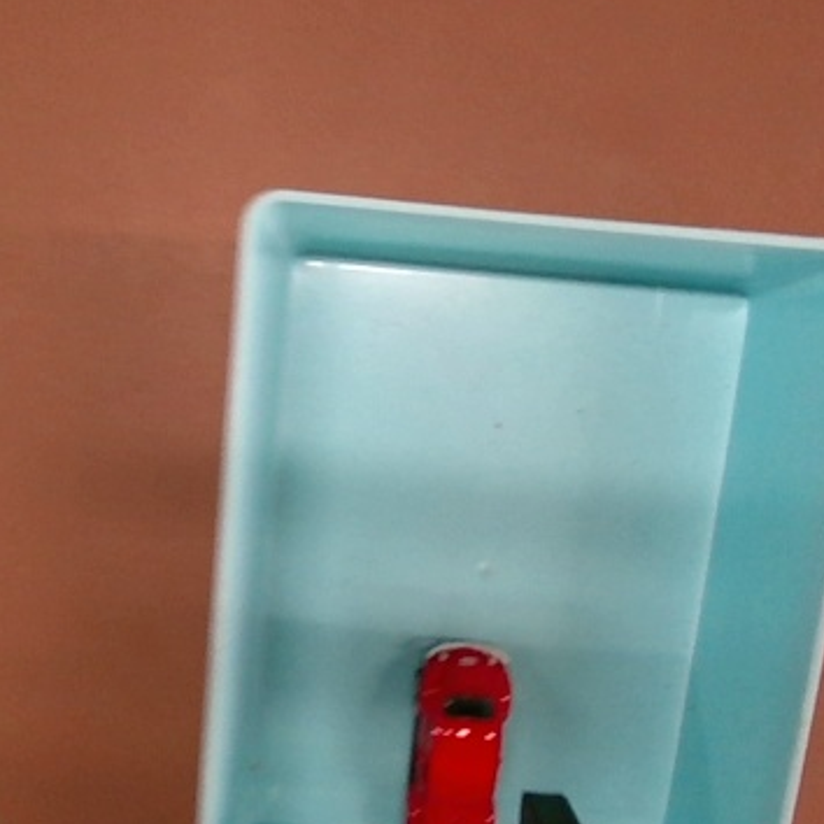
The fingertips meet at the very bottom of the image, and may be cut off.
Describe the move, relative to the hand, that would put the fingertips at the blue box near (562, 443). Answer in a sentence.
I'd say 132 millimetres right, 49 millimetres up and 287 millimetres forward.
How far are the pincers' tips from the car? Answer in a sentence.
It measures 282 millimetres.
